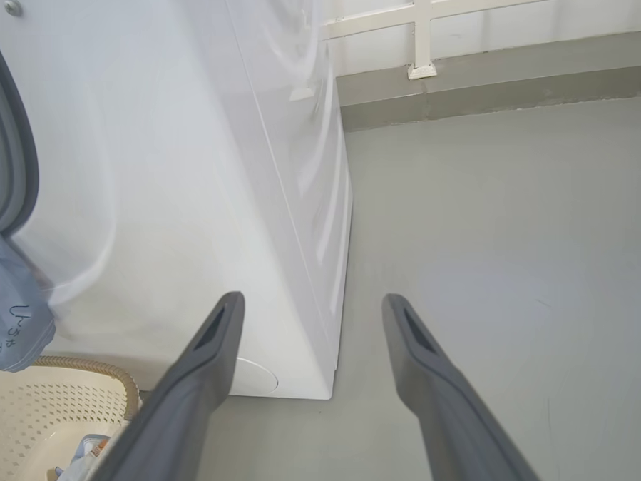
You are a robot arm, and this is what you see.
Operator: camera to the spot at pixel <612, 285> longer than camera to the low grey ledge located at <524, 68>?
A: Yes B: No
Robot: B
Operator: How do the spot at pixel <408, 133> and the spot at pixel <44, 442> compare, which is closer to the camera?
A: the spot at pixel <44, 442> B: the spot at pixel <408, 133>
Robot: A
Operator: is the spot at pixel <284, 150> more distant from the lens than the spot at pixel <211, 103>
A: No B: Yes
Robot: B
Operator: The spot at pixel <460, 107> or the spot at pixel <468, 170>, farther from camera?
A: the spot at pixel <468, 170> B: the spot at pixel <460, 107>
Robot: B
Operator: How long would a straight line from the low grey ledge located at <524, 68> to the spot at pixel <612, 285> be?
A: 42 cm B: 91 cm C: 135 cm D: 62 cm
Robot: D
